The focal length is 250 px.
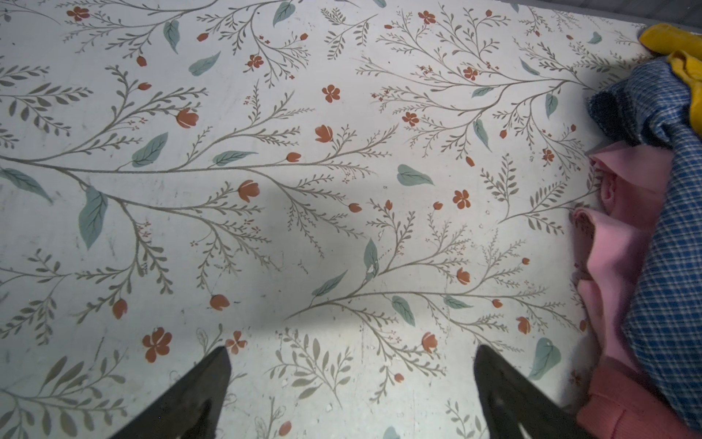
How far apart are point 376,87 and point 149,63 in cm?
18.8

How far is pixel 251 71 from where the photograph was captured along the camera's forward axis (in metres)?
0.21

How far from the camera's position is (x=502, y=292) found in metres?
0.19

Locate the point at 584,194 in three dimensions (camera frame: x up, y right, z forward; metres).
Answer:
(0.022, 0.218, 0.230)

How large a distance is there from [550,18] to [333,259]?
0.38 meters

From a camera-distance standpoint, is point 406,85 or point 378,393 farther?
point 406,85

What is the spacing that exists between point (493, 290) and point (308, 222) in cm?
15.1

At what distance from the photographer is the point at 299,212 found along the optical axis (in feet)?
0.60

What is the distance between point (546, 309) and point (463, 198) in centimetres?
10.3

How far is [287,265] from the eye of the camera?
17.3cm

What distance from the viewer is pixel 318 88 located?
0.22 metres

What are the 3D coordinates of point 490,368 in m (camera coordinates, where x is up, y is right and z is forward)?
(-0.047, 0.047, 0.084)

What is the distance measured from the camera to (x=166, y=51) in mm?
204

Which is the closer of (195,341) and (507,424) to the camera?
(507,424)

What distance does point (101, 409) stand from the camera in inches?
5.37

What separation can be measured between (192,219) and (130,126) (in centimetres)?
8.5

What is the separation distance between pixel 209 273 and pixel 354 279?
0.10m

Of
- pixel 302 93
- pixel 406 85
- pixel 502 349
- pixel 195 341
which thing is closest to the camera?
pixel 195 341

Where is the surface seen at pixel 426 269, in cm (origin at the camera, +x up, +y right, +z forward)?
(-3.5, 5.7, 18.7)

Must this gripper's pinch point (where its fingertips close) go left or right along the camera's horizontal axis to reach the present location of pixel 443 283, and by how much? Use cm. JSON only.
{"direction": "right", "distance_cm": 7.1}

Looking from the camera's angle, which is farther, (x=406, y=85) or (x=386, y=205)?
(x=406, y=85)

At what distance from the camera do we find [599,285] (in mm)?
185

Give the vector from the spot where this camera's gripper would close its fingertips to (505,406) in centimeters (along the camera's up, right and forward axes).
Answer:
(-0.3, 4.9, -1.8)

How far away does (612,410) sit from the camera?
0.15 meters

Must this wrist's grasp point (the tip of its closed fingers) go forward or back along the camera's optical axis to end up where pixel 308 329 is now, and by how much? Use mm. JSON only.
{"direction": "forward", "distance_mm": 69}

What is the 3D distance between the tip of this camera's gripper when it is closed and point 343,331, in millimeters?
75

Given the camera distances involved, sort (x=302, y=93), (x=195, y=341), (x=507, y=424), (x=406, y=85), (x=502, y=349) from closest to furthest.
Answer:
(x=507, y=424) < (x=195, y=341) < (x=502, y=349) < (x=302, y=93) < (x=406, y=85)
